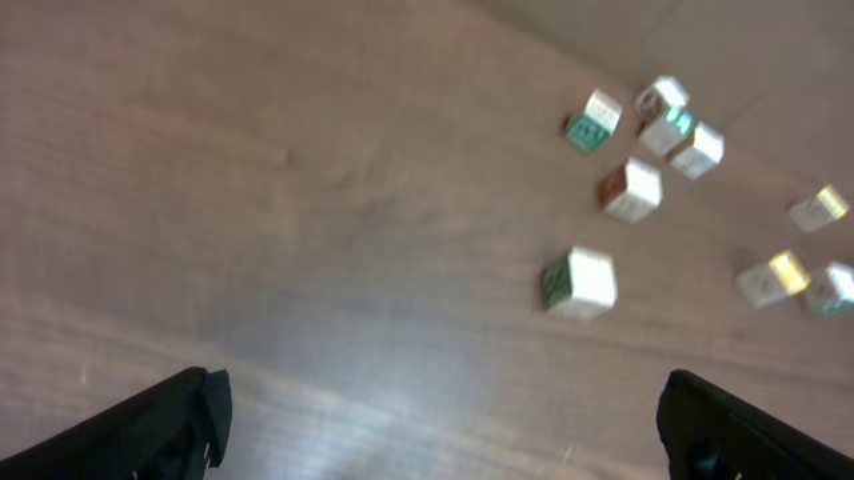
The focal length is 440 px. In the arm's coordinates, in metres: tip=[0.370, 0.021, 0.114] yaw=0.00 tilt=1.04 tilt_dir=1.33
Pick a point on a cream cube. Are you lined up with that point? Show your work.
Cream cube: pixel (630, 187)
Going straight down, the gripper lands at: (323, 447)
Error right in the picture ≈ 0.203 m
Error up in the picture ≈ 0.184 m
Picture right, in the arm's axes = (cos(yaw), sin(yaw)) = (cos(0.00), sin(0.00)) = (1.000, 0.000)
Picture up, in the arm's axes = (-sin(yaw), cos(yaw)) = (0.000, 1.000)
Move = error right * picture right + error up * picture up = 0.203 * (1.000, 0.000) + 0.184 * (0.000, 1.000) = (0.203, 0.184) m
Goal = tip + move = (0.370, 0.021) + (0.203, 0.184) = (0.573, 0.205) m
Length of the move = sqrt(0.203^2 + 0.184^2) = 0.274 m
Lined up (within 0.02 m)? 0.274 >= 0.02, so no
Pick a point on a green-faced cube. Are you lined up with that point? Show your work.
Green-faced cube: pixel (579, 280)
Going straight down, the gripper lands at: (323, 447)
Error right in the picture ≈ 0.136 m
Error up in the picture ≈ 0.094 m
Picture right, in the arm's axes = (cos(yaw), sin(yaw)) = (cos(0.00), sin(0.00)) = (1.000, 0.000)
Picture up, in the arm's axes = (-sin(yaw), cos(yaw)) = (0.000, 1.000)
Move = error right * picture right + error up * picture up = 0.136 * (1.000, 0.000) + 0.094 * (0.000, 1.000) = (0.136, 0.094) m
Goal = tip + move = (0.370, 0.021) + (0.136, 0.094) = (0.506, 0.115) m
Length of the move = sqrt(0.136^2 + 0.094^2) = 0.165 m
Lined up (within 0.02 m)? 0.165 >= 0.02, so no
